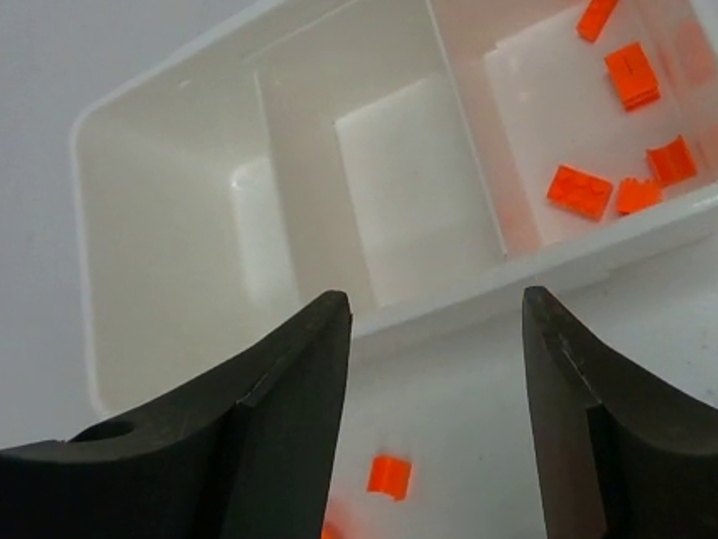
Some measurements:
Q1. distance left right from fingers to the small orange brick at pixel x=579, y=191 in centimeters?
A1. 5.8 cm to the right.

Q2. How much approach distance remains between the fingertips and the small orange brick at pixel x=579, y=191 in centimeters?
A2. Approx. 10.9 cm.

